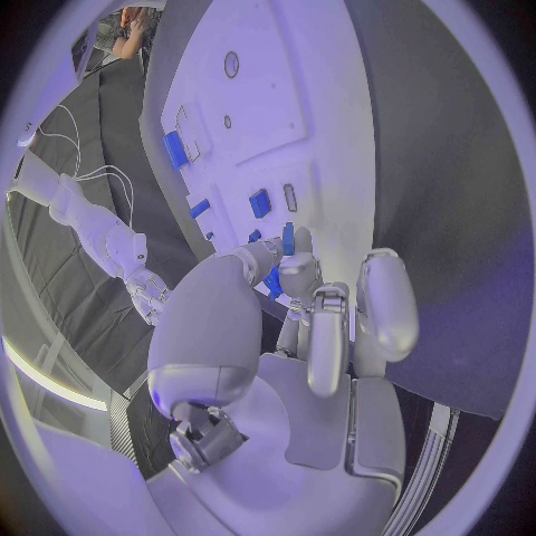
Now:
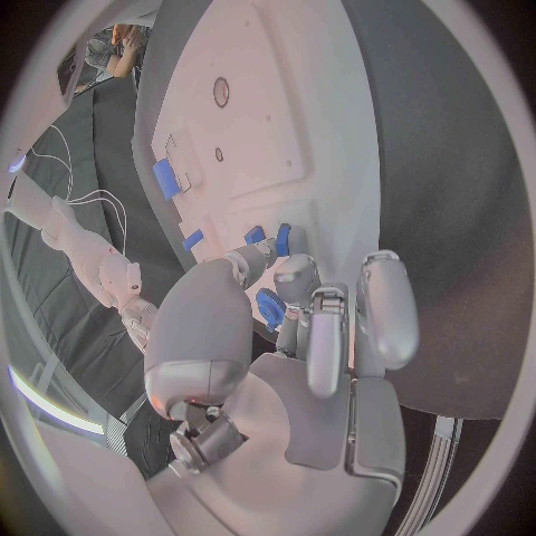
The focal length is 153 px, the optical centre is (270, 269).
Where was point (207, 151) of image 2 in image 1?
[215, 120]
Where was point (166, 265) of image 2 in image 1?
[172, 242]
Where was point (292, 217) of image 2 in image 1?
[293, 178]
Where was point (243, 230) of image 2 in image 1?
[249, 194]
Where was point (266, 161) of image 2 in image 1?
[271, 125]
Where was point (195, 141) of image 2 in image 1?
[205, 111]
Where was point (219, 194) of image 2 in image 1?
[226, 161]
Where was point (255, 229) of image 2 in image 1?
[259, 191]
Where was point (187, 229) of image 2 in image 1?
[193, 200]
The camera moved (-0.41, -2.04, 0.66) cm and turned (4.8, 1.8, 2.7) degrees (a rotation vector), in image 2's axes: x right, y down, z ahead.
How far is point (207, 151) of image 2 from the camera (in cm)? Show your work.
Same point in image 1: (215, 120)
Lens distortion: too large to triangulate
Estimated depth: about 15.0 cm
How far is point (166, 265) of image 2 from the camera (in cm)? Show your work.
Same point in image 1: (172, 242)
Lens distortion: too large to triangulate
Estimated depth: about 102.4 cm
